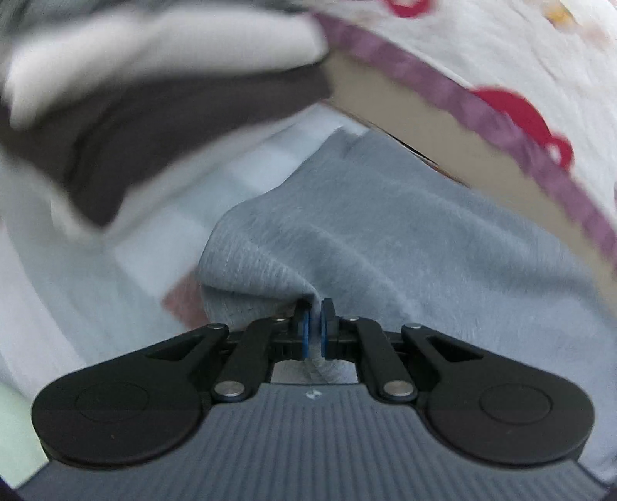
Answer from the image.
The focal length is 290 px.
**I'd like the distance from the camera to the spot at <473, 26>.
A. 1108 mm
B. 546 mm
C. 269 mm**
C.

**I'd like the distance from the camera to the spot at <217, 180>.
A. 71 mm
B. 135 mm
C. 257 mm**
C.

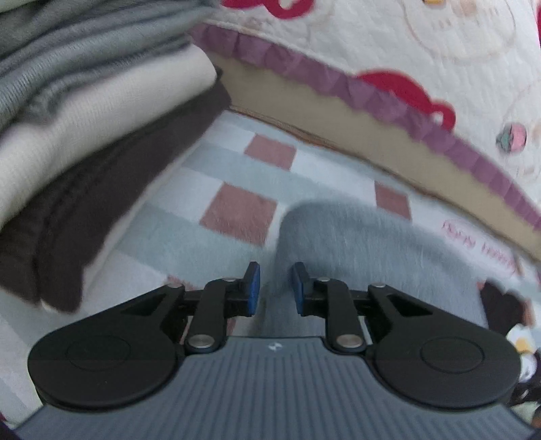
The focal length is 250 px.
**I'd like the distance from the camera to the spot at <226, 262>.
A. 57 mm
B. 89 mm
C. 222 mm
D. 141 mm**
C.

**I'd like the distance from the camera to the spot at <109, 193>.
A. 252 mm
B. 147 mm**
B.

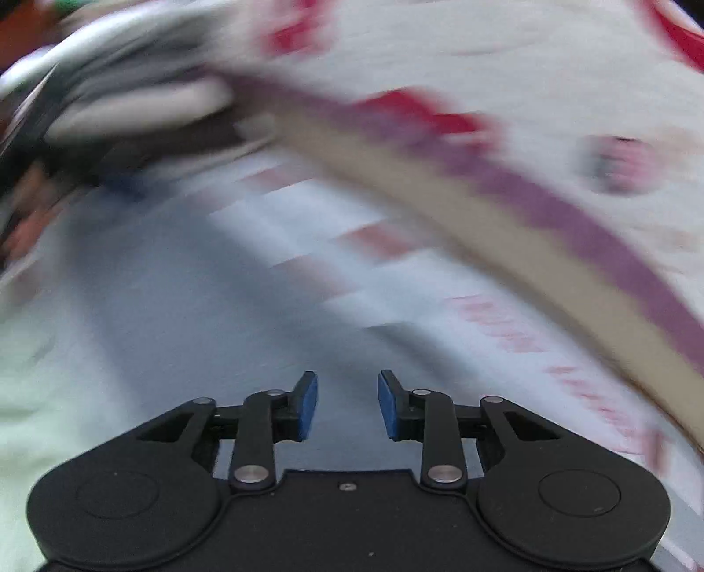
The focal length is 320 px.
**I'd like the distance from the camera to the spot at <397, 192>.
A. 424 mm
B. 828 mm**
A.

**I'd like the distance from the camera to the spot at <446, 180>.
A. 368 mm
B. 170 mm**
A.

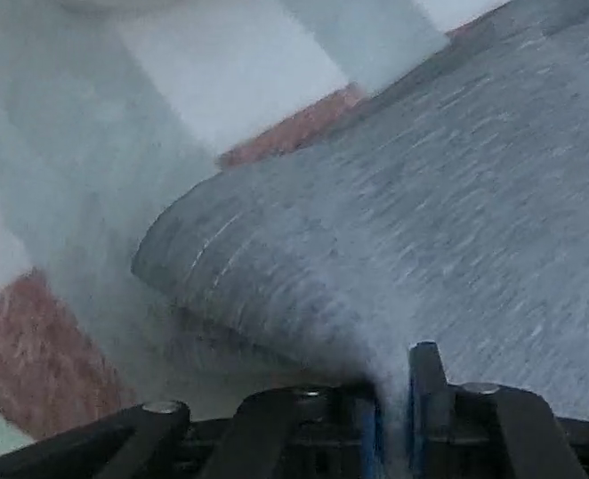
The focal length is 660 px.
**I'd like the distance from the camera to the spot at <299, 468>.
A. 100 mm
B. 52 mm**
A.

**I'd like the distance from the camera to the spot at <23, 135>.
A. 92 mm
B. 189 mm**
B.

